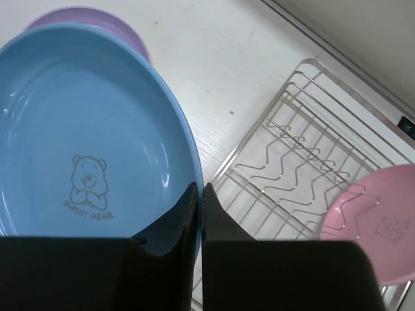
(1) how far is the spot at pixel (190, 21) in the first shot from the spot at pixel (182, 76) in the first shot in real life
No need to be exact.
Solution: Around 4 in, point to point.
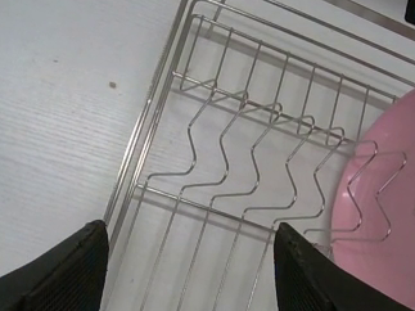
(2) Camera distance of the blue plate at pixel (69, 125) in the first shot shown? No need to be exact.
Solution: Depth: 8 in.
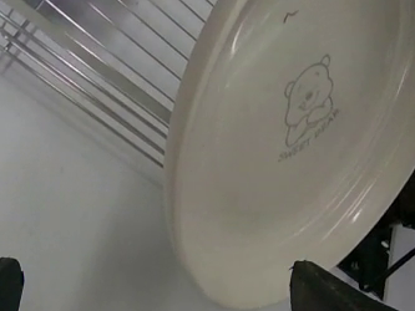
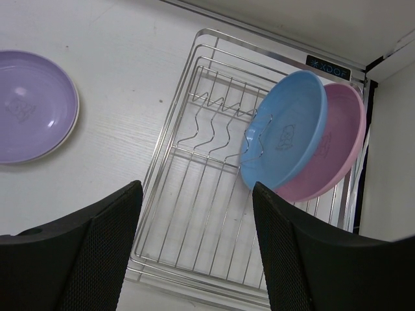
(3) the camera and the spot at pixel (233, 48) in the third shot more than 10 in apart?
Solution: No.
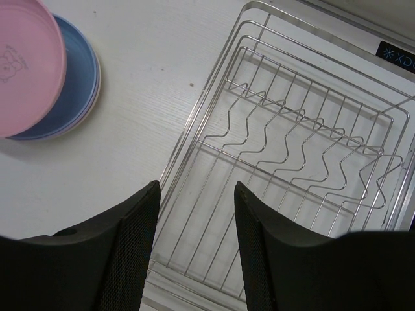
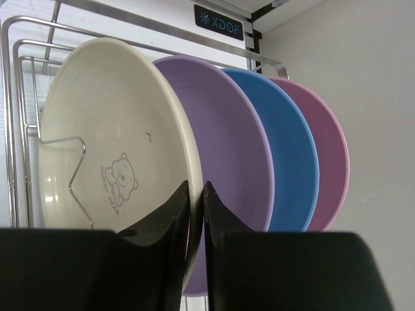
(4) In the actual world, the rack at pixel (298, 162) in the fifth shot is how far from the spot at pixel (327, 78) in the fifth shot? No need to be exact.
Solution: Approximately 6 in.
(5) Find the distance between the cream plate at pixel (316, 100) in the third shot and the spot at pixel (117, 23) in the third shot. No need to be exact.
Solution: It's about 13 in.
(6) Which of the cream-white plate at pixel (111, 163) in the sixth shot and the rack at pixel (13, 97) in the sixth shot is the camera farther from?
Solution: It's the rack.
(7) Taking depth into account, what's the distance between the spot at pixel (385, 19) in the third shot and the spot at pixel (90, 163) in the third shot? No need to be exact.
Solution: Straight line: 11 in.
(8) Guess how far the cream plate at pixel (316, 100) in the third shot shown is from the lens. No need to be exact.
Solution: Depth: 9 in.
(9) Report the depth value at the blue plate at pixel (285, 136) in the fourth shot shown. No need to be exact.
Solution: 16 in or so.
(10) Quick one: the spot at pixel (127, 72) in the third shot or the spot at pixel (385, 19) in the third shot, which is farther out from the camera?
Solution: The spot at pixel (127, 72) in the third shot, it's more distant.
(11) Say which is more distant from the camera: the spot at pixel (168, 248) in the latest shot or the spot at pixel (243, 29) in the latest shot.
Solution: The farther one is the spot at pixel (243, 29) in the latest shot.
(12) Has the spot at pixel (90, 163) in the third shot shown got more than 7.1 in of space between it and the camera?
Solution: Yes.
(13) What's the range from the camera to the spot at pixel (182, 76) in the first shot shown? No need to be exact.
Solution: Approximately 19 in.
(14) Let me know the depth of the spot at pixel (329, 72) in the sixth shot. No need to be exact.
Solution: It's roughly 17 in from the lens.
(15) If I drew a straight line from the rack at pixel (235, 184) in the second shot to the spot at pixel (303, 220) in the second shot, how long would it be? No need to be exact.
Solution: It comes to 3 in.
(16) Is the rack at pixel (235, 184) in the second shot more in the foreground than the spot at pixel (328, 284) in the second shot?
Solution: No.
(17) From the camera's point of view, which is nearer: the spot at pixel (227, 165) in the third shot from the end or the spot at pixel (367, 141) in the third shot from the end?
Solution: Pretty sure it's the spot at pixel (227, 165) in the third shot from the end.
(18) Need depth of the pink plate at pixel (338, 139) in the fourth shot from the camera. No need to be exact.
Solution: The camera is 14 in from the pink plate at pixel (338, 139) in the fourth shot.
